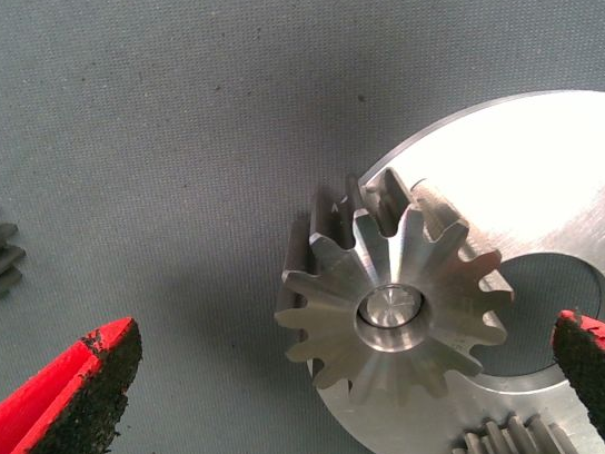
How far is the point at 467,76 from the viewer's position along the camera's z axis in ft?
0.35

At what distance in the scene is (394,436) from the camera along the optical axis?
0.15 m

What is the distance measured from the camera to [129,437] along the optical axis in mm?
164

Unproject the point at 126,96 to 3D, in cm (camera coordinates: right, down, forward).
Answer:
(-4.6, -3.4, 11.2)

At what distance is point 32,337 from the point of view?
5.76 inches

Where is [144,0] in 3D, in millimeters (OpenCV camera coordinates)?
(-39, -55, 102)

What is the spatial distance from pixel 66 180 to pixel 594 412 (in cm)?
14.0

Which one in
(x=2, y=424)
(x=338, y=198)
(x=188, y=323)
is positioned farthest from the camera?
(x=188, y=323)

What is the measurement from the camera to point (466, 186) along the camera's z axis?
10.9 centimetres

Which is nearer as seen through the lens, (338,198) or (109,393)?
(109,393)

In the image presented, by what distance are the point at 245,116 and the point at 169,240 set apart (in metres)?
0.04

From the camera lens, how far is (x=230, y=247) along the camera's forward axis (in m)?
0.13

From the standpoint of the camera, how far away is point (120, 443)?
16.5 cm

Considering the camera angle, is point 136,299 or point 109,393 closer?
point 109,393

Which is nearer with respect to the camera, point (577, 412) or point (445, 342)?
point (445, 342)

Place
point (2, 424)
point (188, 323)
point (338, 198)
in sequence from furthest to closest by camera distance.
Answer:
point (188, 323)
point (338, 198)
point (2, 424)

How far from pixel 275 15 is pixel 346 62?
0.82 inches

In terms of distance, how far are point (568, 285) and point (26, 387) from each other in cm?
13.9

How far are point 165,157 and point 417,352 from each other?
0.08m

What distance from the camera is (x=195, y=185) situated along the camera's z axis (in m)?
0.12

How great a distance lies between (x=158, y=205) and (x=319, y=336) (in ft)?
0.21

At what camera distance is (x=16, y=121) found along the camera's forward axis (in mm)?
116

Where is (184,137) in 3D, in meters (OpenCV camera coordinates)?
(-0.032, -0.024, 0.116)
